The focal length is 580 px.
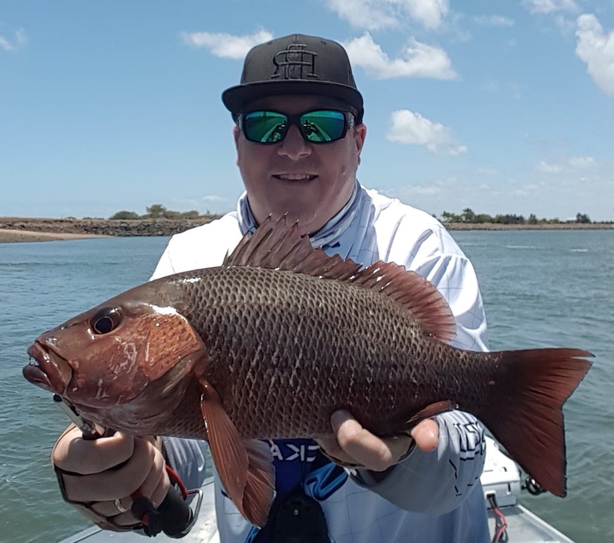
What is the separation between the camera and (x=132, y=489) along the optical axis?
1874mm

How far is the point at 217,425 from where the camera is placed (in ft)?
5.25

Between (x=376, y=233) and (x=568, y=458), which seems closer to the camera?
(x=376, y=233)

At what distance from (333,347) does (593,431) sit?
25.5ft

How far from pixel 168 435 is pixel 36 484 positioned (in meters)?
6.14

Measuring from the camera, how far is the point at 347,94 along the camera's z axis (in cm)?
245

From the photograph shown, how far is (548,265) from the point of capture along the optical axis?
111ft

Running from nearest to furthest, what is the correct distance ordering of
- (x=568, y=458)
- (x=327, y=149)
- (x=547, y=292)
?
(x=327, y=149) < (x=568, y=458) < (x=547, y=292)

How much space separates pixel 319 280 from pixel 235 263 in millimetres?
293

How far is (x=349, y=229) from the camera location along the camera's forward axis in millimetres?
2645

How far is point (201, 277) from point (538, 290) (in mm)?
22735

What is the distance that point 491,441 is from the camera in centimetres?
476

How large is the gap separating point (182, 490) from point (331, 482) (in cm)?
59

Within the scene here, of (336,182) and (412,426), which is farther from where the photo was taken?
(336,182)

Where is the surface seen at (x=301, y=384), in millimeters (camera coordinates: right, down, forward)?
(-15, 339, 1738)

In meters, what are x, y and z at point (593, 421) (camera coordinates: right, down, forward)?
(4.22, 2.20, 8.52)

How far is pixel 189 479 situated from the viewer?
255 centimetres

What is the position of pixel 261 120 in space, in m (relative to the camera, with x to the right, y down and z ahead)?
(-0.19, -0.63, 2.43)

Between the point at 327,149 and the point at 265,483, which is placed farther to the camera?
the point at 327,149

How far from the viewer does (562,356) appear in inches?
71.0

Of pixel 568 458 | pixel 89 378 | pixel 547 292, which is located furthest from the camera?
pixel 547 292

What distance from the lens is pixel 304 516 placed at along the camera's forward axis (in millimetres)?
2299

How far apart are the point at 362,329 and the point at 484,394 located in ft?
1.49
